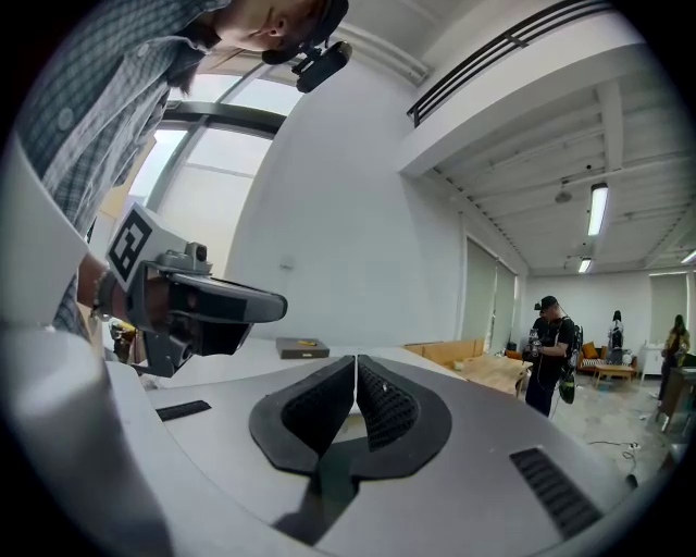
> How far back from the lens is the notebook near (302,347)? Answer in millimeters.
715 mm
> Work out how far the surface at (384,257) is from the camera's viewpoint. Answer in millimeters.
1339 mm
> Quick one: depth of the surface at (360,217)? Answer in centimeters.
125.7 cm
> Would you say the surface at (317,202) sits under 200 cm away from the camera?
Yep
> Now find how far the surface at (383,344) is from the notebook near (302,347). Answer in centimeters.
79.2 cm
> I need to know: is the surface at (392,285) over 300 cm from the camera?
Nope
